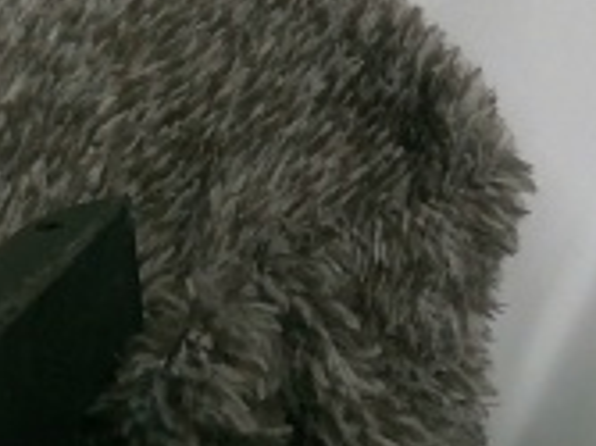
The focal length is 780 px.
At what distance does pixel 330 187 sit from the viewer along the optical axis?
130 millimetres

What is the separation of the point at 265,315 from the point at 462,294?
3.3 cm

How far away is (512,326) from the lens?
0.131 m

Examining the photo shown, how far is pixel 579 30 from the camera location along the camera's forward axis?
0.149m

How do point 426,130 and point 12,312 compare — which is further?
point 426,130

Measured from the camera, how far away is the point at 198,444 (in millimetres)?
74

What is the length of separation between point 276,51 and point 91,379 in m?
0.075

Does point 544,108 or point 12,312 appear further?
point 544,108

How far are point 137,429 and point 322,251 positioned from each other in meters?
0.041

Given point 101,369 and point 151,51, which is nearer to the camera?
point 101,369

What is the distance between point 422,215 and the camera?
113 mm

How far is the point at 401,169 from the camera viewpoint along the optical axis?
0.129 metres

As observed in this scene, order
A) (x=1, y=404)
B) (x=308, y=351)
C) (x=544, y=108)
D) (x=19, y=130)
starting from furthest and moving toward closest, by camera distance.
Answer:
(x=544, y=108) → (x=19, y=130) → (x=308, y=351) → (x=1, y=404)

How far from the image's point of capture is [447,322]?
0.111 metres

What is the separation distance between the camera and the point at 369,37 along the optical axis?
13.5cm

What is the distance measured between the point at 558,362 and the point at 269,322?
0.199 ft

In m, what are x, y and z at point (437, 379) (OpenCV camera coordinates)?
(0.020, 0.022, 0.109)

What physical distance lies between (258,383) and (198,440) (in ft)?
0.046

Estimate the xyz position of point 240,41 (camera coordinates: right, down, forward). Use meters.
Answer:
(-0.010, -0.032, 0.137)

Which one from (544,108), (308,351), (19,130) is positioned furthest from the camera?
(544,108)

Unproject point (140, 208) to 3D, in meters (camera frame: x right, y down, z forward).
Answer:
(-0.023, -0.002, 0.120)

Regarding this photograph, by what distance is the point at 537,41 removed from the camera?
0.148 meters

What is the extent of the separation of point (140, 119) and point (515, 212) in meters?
0.059
